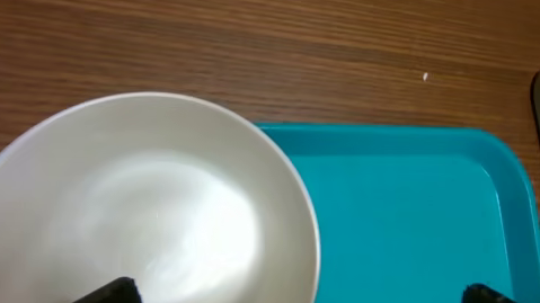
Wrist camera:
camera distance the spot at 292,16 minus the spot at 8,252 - 9.3 cm
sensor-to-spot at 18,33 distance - 18.3 cm
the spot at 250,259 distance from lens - 16.5 cm
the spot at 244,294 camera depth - 15.9 cm
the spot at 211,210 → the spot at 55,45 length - 10.9 cm
